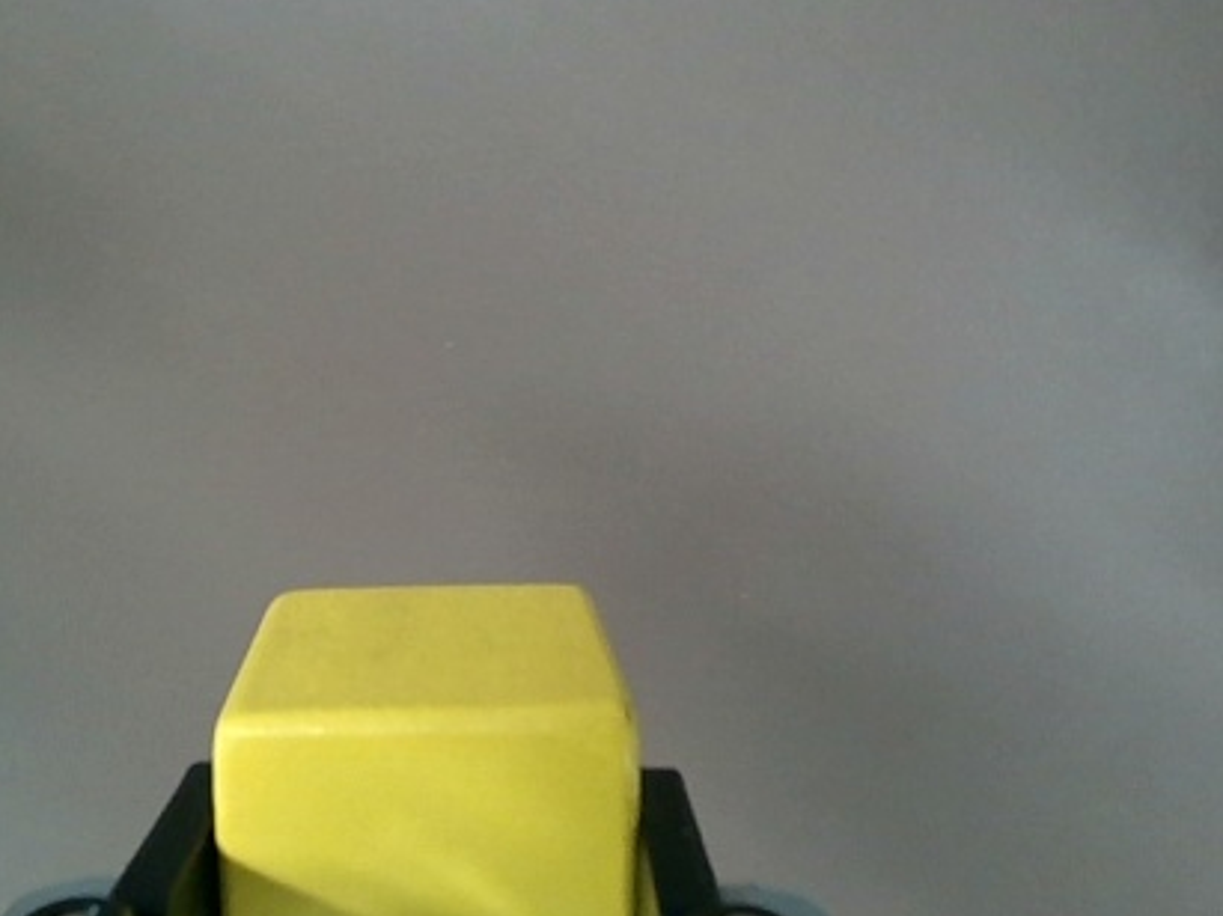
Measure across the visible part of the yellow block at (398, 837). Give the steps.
Physical size ≈ 4.8 cm
Opposite edges: (221, 847), (634, 825)
Apparent size = √((634 − 221)² + (847 − 825)²) = 414 px
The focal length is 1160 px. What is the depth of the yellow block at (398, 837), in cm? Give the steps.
Distance = focal length × physical size ÷ apparent size = 1160 × 4.8 ÷ 414 = 13.4 cm
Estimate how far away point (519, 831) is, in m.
0.14
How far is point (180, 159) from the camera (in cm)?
44.9
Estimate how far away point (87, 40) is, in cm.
43.9
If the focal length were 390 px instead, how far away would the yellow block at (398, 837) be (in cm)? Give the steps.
Distance = focal length × physical size ÷ apparent size = 390 × 4.8 ÷ 414 = 4.5 cm
